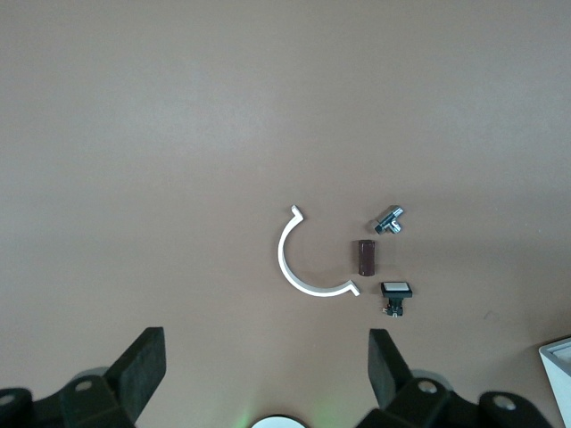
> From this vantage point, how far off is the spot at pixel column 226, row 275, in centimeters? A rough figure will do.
67
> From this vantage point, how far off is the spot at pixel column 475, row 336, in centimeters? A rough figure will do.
65
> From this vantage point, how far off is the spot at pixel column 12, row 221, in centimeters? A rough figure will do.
68
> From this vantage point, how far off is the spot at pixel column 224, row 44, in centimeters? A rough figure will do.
59
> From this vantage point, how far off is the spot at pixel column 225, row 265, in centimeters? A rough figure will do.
66
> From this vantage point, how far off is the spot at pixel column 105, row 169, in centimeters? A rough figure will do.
65
